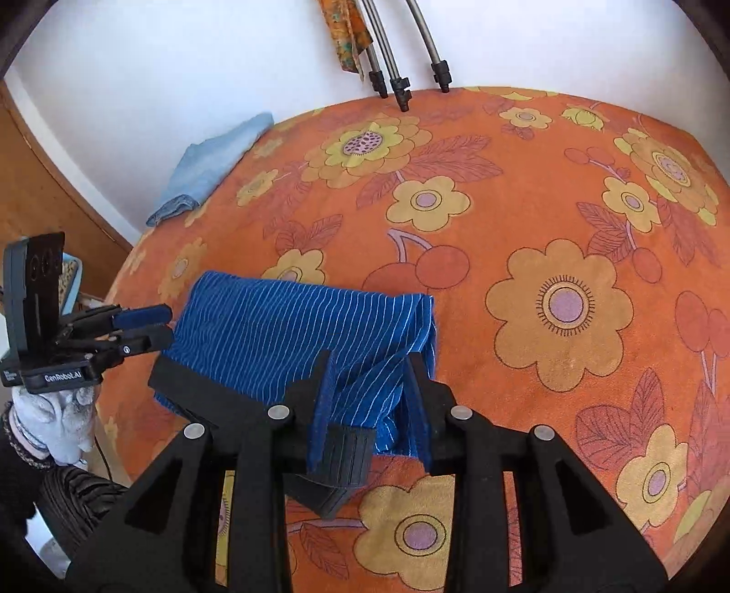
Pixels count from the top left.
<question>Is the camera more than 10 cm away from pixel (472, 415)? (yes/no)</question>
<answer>No</answer>
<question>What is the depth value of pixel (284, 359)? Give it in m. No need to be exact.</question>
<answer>0.16 m</answer>
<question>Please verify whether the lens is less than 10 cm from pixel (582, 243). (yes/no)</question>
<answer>No</answer>
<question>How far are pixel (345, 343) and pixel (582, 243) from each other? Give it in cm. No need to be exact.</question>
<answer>18 cm</answer>
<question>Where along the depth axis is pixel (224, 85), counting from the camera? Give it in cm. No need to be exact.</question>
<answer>44 cm</answer>
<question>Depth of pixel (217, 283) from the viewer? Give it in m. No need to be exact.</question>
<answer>0.22 m</answer>
